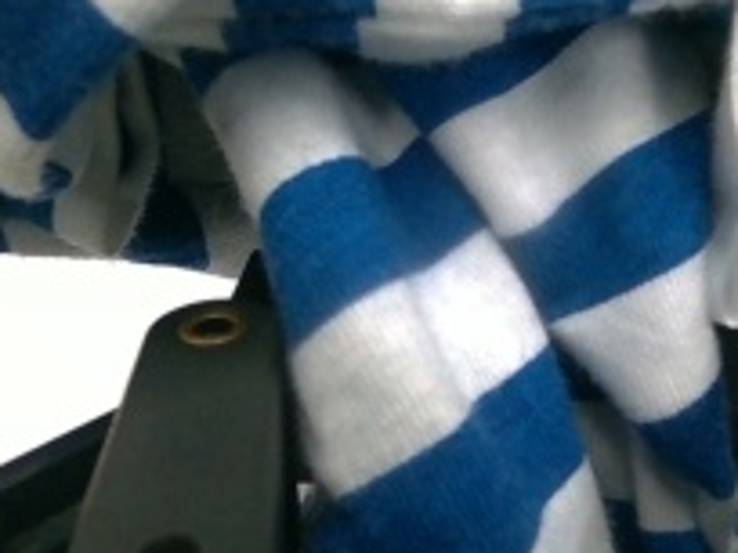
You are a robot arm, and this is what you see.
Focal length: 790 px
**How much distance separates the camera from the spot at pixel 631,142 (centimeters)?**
7.6

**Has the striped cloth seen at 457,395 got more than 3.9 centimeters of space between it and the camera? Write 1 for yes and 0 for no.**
1

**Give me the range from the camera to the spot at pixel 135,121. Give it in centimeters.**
9.4

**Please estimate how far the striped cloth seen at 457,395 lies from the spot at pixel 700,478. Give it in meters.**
0.030

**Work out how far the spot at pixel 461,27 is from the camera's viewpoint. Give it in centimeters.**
7.2

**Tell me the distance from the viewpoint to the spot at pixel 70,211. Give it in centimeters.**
9.6

